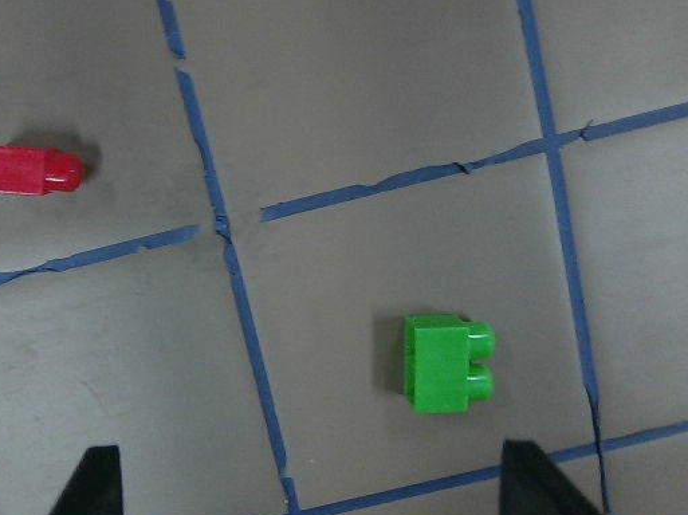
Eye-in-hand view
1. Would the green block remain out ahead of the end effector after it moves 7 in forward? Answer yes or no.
yes
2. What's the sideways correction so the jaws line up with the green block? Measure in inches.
right 4.5 in
